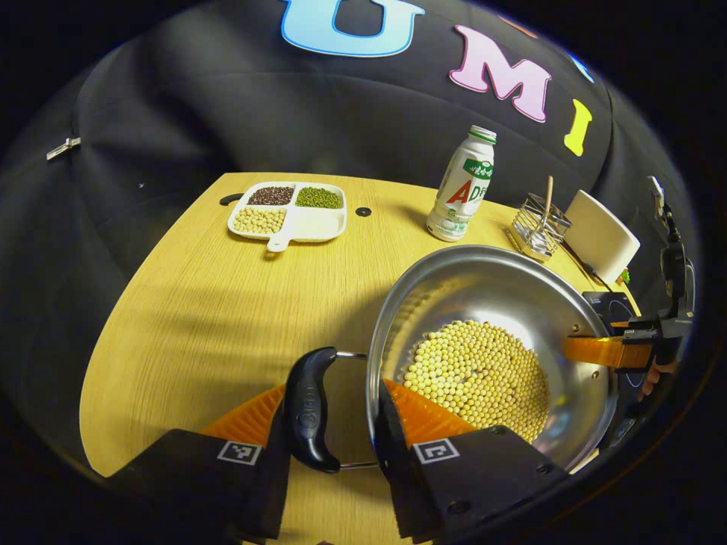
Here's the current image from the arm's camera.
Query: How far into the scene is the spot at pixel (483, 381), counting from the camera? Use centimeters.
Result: 19 centimeters.
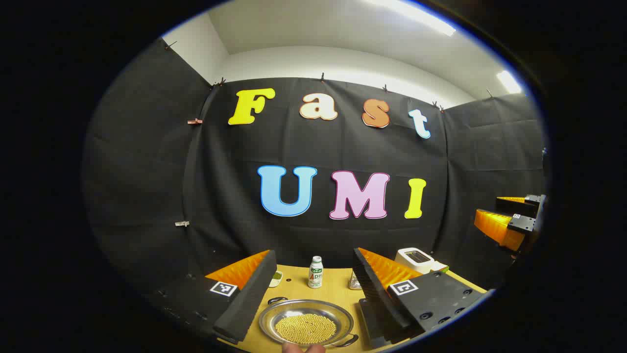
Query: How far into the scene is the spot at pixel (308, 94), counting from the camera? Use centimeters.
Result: 96 centimeters.
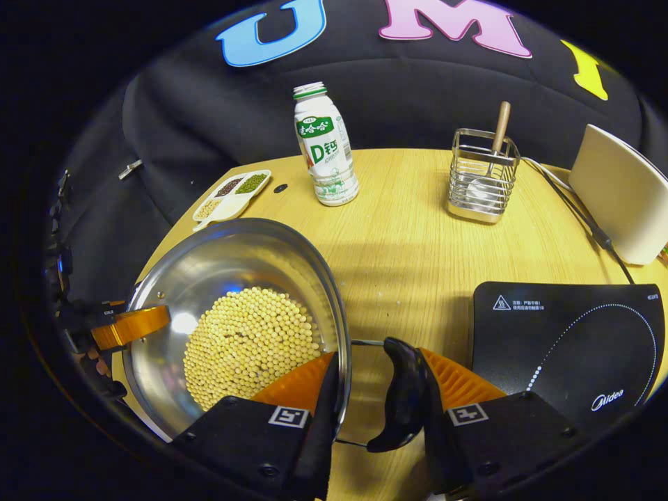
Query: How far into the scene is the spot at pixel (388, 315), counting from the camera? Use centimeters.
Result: 19 centimeters.
